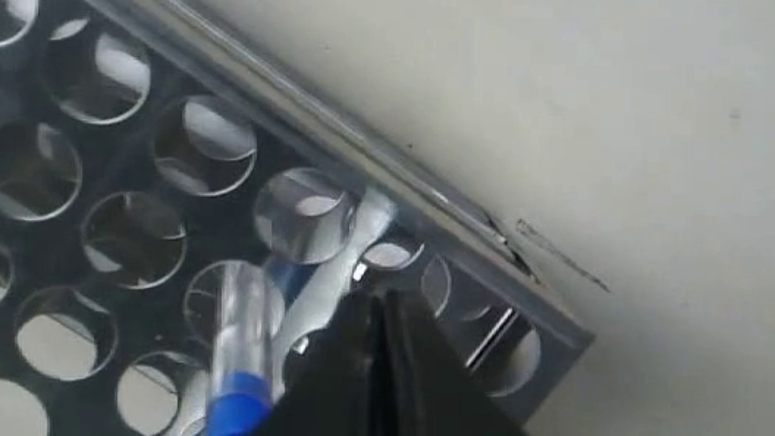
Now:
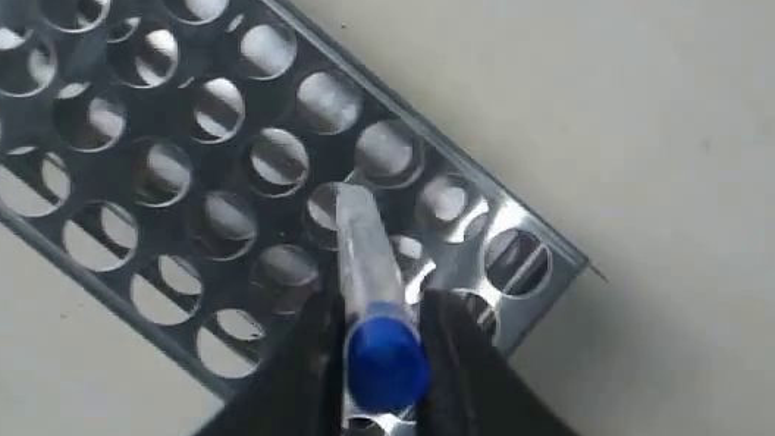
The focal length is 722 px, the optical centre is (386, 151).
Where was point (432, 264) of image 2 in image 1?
hidden
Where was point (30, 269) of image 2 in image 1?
out of view
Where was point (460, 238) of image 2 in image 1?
hidden
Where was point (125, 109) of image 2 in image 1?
out of view
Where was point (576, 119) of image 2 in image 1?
[564, 102]
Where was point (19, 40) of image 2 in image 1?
out of view
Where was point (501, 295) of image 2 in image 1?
hidden
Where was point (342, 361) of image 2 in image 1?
on the gripper
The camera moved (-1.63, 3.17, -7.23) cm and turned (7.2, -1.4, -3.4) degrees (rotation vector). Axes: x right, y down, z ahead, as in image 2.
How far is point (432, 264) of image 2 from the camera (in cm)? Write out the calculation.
Same point in image 1: hidden, so can't triangulate
Depth by eye ≈ 22.8 cm
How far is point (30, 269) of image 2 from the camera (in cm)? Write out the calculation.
Same point in image 1: out of view, so can't triangulate
Depth by eye ≈ 30.7 cm
